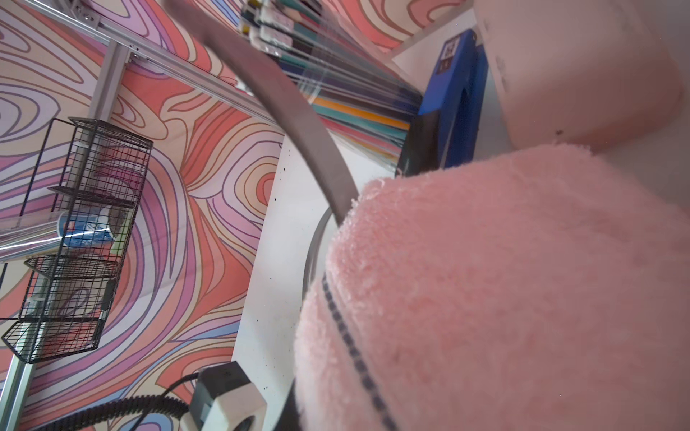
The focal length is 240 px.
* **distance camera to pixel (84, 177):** 48.9 cm
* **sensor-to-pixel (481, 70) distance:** 21.9 cm
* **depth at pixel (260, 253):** 61.0 cm
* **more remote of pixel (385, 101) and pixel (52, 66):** Pixel (52, 66)
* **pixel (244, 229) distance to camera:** 68.7 cm
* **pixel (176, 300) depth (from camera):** 60.7 cm
